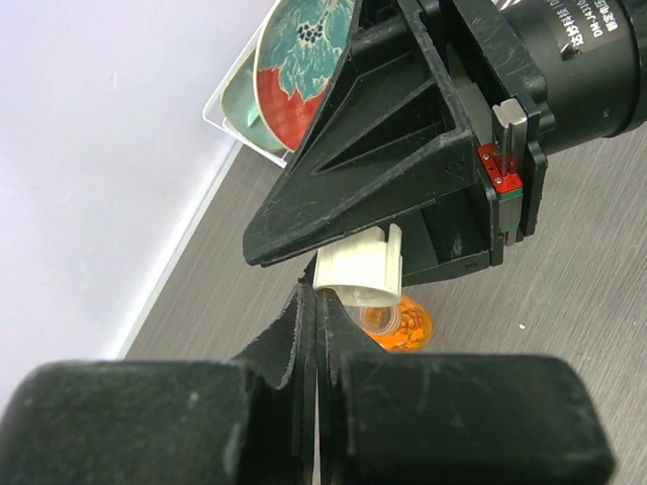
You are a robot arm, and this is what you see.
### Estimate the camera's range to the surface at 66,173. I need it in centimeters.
Roughly 53.3 cm.

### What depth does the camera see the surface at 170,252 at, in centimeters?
Close to 69.8 cm.

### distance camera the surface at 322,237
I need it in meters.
About 0.124 m.

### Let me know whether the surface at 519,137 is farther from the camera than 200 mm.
no

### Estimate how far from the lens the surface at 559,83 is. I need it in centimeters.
Depth: 12.5 cm.

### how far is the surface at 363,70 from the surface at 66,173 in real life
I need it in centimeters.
They're about 53.7 cm apart.

